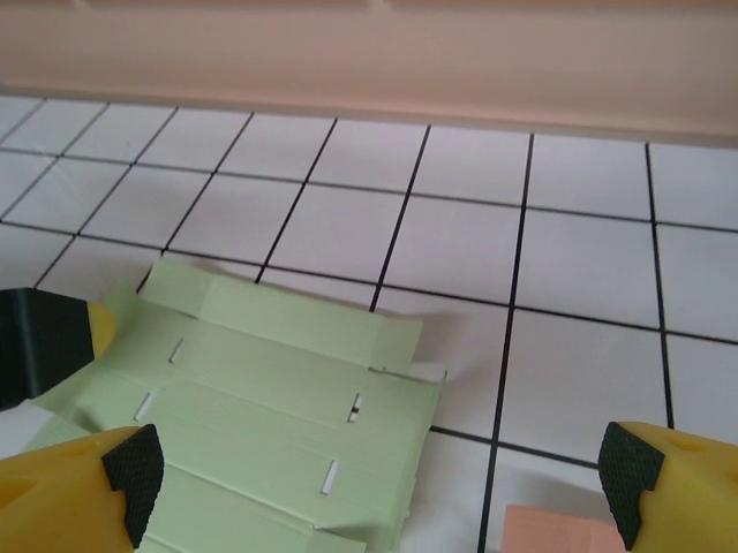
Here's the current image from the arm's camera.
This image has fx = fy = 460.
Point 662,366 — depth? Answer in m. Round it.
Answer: 0.29 m
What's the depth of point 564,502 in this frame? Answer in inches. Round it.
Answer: 10 in
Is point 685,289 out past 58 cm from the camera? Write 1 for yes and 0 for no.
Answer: 0
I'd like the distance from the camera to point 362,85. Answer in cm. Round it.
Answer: 48 cm
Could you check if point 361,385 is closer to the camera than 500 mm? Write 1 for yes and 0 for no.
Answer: 1
